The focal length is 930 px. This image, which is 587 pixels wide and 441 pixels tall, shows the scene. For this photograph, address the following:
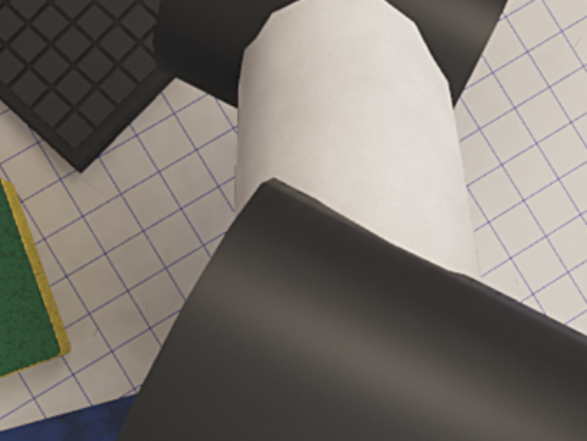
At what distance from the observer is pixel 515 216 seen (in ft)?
1.95

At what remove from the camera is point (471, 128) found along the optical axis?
60.2cm

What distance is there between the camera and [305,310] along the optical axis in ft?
0.75

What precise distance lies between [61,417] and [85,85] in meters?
0.20

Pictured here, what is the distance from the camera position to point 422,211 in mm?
279

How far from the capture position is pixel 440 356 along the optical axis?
23.0cm

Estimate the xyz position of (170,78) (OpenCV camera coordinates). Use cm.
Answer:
(-7.6, -8.9, 59.8)

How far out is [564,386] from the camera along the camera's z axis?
0.767ft

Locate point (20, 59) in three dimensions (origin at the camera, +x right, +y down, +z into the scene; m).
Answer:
(-0.167, -0.099, 0.597)

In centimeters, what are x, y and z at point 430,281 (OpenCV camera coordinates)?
(3.7, 1.6, 24.9)

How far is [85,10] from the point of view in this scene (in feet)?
1.97

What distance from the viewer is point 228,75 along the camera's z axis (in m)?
0.37

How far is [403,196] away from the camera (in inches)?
11.00
